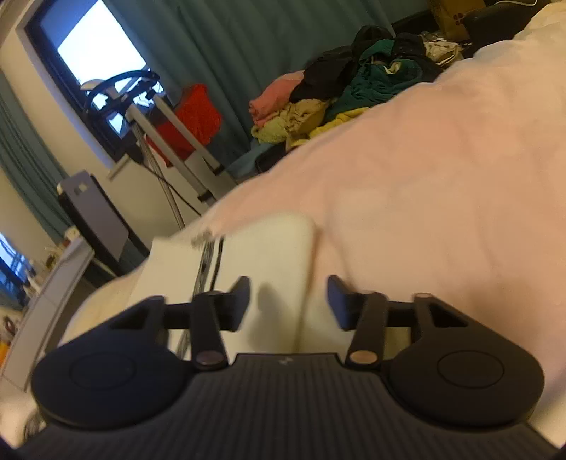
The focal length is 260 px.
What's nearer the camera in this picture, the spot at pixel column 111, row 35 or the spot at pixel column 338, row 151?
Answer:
the spot at pixel column 338, row 151
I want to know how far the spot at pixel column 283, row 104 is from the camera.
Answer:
about 102.3 cm
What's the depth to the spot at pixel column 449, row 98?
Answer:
about 23.1 cm
